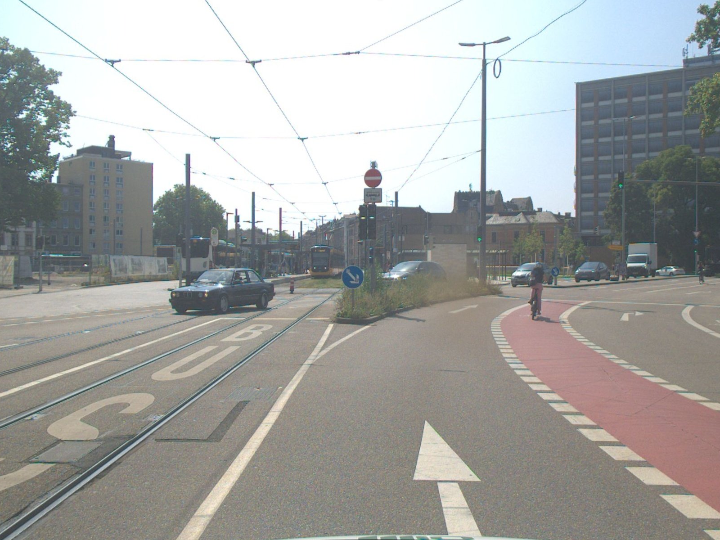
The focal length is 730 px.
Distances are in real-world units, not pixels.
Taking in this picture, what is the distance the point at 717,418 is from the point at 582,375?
2.99m

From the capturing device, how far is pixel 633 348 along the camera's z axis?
14.0m

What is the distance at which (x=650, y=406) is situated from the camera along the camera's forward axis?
319 inches

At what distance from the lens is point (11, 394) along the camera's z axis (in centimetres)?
819

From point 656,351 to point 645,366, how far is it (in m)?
1.85

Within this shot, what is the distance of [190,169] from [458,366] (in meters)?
32.7

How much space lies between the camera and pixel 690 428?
6863 millimetres

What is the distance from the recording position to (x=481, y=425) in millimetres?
6858

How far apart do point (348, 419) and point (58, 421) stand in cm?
271

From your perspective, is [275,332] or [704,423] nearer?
[704,423]

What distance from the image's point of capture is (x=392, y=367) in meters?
10.6

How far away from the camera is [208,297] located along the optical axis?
2249 cm

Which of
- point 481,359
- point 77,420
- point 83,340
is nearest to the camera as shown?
point 77,420

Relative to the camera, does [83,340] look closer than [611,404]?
No

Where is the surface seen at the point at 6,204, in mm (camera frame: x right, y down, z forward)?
(-28681, -5100, 59678)

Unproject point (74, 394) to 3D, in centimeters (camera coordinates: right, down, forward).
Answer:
(-324, 135, 833)

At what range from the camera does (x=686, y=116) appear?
31.7 m

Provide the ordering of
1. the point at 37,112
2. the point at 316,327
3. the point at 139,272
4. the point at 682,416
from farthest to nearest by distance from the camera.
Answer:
the point at 37,112
the point at 139,272
the point at 316,327
the point at 682,416

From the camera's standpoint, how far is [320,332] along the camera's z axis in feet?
52.2

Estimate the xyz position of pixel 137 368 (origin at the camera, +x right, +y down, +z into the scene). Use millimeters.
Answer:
(-3158, 1333, 10413)

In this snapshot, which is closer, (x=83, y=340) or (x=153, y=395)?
(x=153, y=395)

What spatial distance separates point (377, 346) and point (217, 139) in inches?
549

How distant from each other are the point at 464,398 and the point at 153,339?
7.95m
